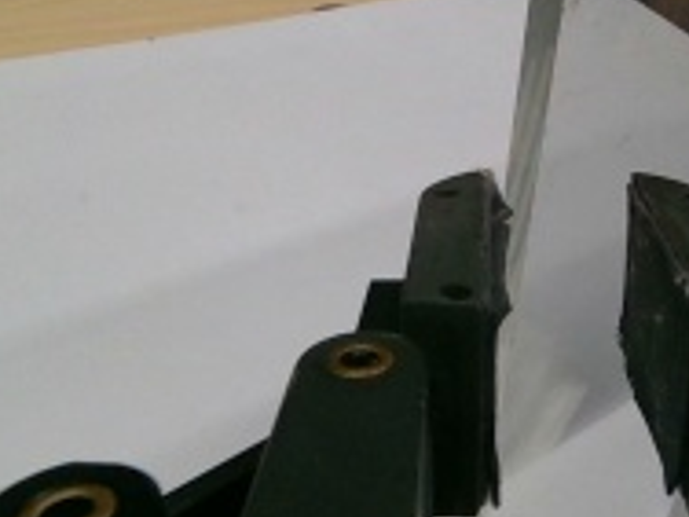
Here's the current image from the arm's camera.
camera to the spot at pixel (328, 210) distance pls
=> Its depth is about 384 millimeters.
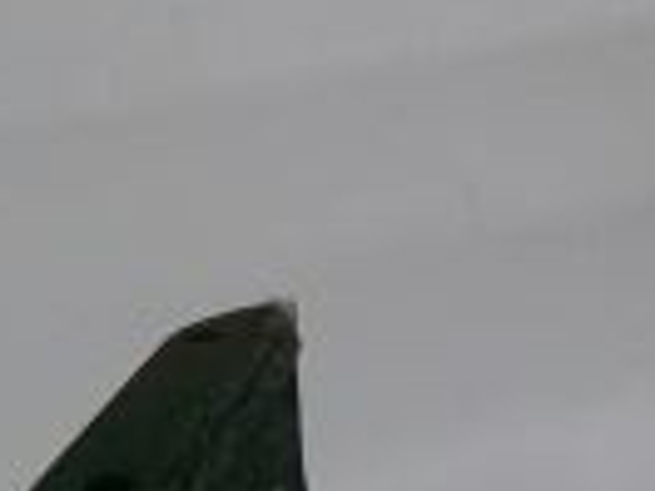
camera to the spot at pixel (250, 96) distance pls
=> Its depth is about 301 millimeters.
